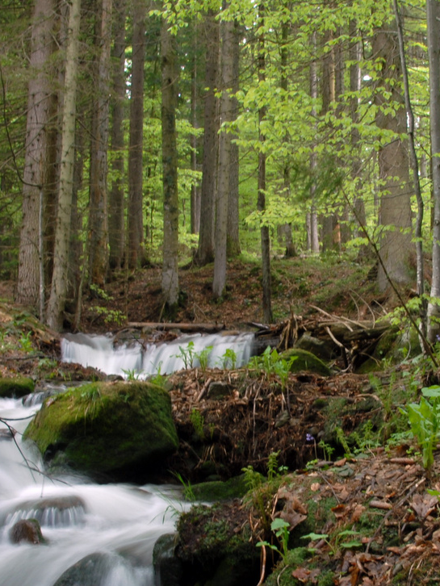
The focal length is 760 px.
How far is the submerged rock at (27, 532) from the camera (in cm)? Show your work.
Opposite edges: (8, 538), (44, 538)
Physical size: about 32.9 cm
Apparent size = 44 - 8 = 36 px
Distance from the camera = focal length * physical size / apparent size = 760 * 32.9 / 36 = 694.6 cm
